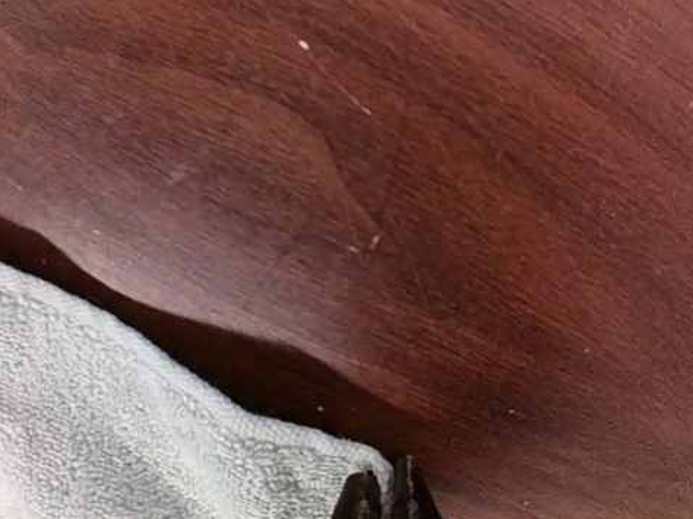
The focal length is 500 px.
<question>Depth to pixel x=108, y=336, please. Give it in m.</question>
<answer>The depth is 0.102 m.</answer>
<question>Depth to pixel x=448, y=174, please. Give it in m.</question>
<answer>The depth is 0.083 m.</answer>
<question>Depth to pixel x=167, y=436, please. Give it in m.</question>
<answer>The depth is 0.106 m.</answer>
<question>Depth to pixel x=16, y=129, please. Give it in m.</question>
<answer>The depth is 0.098 m.</answer>
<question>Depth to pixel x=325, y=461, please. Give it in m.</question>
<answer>The depth is 0.099 m.</answer>
